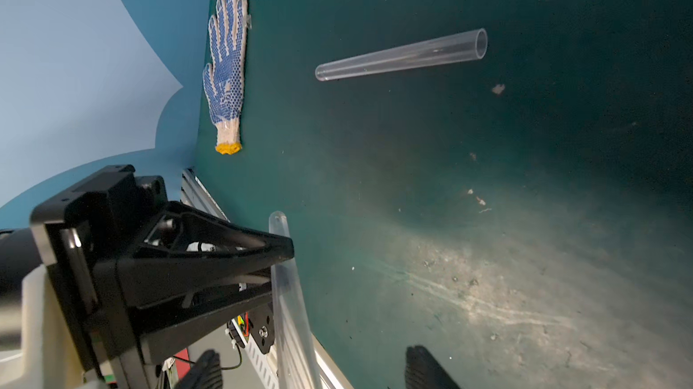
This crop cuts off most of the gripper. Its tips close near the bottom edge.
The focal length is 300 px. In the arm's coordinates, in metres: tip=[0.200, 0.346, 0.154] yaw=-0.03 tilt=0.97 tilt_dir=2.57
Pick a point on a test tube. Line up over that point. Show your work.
Test tube: pixel (459, 47)
Going straight down, the gripper lands at: (489, 286)
Error right in the picture ~ -0.017 m
Error up in the picture ~ 0.138 m
Picture right, in the arm's axes = (cos(yaw), sin(yaw)) = (cos(-0.03), sin(-0.03)) = (1.000, -0.030)
Picture up, in the arm's axes = (-sin(yaw), cos(yaw)) = (0.030, 1.000)
Move = error right * picture right + error up * picture up = -0.017 * (1.000, -0.030) + 0.138 * (0.030, 1.000) = (-0.013, 0.139) m
Goal = tip + move = (0.200, 0.346) + (-0.013, 0.139) = (0.187, 0.485) m
Length of the move = sqrt((-0.013)**2 + 0.139**2) = 0.140 m
Lined up before the move (within 0.02 m)? 0.140 >= 0.02, so no
